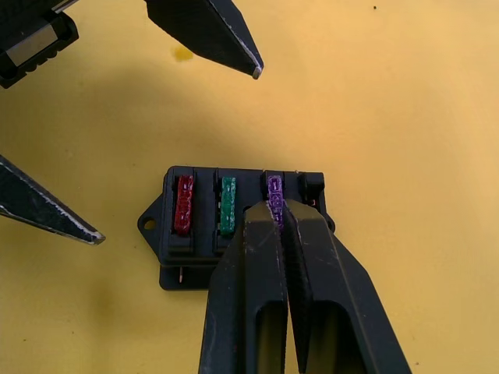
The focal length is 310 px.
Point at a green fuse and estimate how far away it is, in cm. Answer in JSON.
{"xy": [228, 206], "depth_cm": 11.9}
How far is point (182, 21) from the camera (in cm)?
11.6
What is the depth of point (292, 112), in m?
0.16
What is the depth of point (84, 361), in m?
0.11
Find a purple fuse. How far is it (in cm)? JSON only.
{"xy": [274, 182], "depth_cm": 11.3}
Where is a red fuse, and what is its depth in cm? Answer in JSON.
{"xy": [185, 181], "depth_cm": 12.0}
